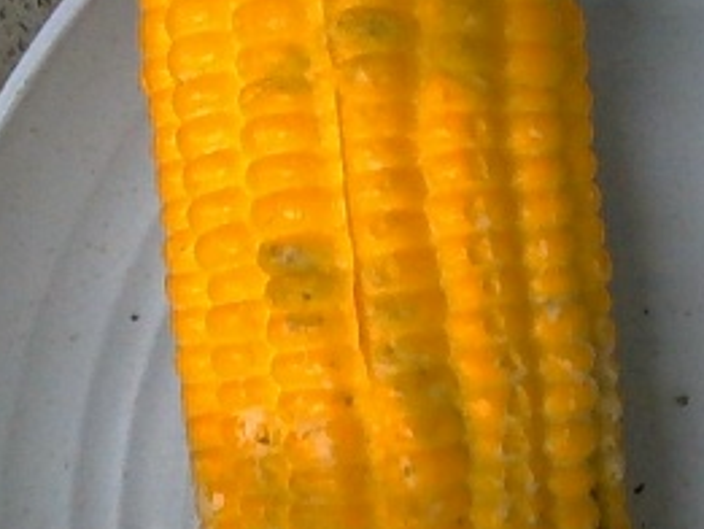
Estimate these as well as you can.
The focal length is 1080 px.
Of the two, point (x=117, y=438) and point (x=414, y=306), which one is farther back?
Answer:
Point (x=117, y=438) is more distant.
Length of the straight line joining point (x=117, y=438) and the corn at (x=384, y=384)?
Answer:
I get 6.6 cm.
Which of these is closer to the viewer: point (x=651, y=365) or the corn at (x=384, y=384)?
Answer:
I'd say the corn at (x=384, y=384).
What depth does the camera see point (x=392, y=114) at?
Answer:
About 10.5 cm.
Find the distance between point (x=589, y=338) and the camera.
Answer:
10.8 cm.
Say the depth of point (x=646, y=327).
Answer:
I'd say 14.0 cm.
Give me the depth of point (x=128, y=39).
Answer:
About 14.3 cm from the camera.
